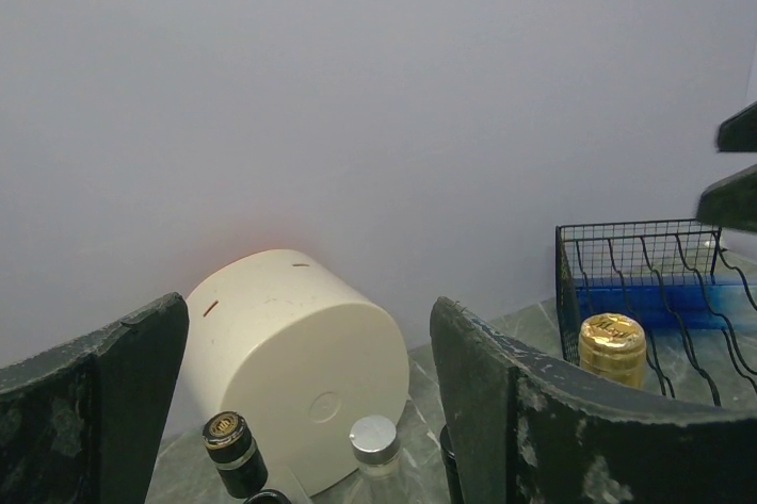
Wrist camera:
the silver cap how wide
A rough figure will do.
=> 0.03 metres
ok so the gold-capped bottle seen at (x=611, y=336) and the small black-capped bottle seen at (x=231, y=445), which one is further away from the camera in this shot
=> the small black-capped bottle
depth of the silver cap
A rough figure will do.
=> 0.31 metres
